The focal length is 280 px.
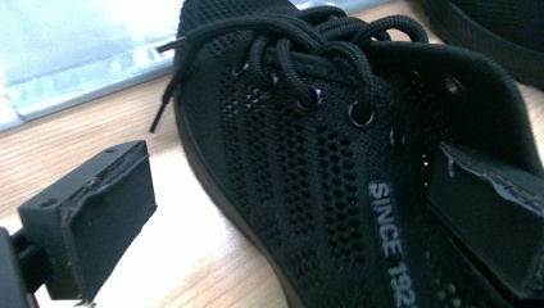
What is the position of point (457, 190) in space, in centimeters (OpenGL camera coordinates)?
(5.1, -1.0, -7.5)

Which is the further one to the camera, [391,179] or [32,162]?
[32,162]

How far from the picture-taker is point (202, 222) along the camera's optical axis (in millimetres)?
152

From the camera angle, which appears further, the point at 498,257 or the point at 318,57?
the point at 318,57

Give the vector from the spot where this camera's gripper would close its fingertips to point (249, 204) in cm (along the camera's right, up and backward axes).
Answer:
(-2.0, -1.5, -0.4)

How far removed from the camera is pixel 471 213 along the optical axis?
0.071 m

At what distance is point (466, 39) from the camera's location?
241 millimetres

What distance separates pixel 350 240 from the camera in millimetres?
91

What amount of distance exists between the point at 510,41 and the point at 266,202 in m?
0.253

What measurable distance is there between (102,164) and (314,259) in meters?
0.072

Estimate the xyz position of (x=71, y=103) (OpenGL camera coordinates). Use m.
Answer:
(-0.124, 0.031, -0.171)

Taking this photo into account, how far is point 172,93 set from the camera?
6.27 inches

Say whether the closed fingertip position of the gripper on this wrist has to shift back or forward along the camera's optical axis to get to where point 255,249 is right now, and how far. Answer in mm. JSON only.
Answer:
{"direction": "forward", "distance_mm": 38}

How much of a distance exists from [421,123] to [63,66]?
0.211 metres

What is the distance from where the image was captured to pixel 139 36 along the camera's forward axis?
0.658 feet

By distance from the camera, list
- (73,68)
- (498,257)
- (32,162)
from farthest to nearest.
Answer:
1. (73,68)
2. (32,162)
3. (498,257)

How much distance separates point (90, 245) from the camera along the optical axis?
62 millimetres

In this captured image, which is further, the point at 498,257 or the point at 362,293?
the point at 362,293

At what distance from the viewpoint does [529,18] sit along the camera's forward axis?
213mm

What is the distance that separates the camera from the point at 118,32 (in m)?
0.200

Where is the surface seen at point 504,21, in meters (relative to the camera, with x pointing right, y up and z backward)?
(0.190, 0.108, -0.224)

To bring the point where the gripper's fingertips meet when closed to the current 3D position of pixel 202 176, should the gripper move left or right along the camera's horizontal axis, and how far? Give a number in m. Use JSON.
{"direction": "left", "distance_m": 0.048}

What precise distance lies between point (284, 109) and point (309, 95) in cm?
1.1

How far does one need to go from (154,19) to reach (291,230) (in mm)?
195

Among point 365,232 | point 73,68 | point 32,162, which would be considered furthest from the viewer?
point 73,68

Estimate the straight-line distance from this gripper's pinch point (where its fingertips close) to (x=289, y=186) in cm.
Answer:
1.3

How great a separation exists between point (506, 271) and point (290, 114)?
73 mm
